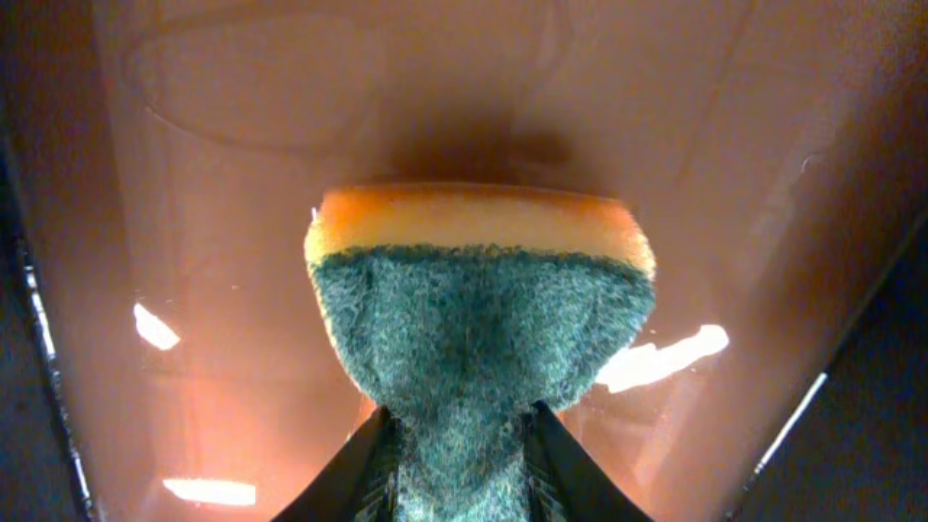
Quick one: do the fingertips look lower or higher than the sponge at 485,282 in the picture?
lower
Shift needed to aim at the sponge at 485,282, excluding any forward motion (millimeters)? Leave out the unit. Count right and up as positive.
[4, 38]
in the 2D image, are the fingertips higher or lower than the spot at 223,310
lower
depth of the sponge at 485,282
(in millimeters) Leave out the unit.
71
